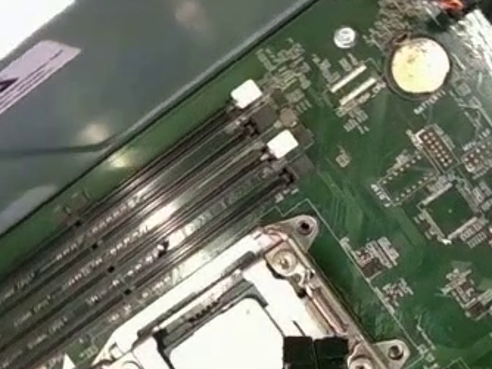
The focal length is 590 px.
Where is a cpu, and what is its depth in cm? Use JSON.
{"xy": [230, 344], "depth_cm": 20.6}
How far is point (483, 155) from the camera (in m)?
0.21
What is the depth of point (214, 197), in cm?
21.1
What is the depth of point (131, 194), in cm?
21.3
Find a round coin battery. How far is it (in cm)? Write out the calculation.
Location: (417, 65)
Edges: (385, 65), (451, 65)
Span in the image = 451 − 385 = 66 px
Actual span ≈ 2.3 cm
Distance from the camera = focal length × actual span / span in the image = 590 × 2.3 / 66 = 20.6 cm
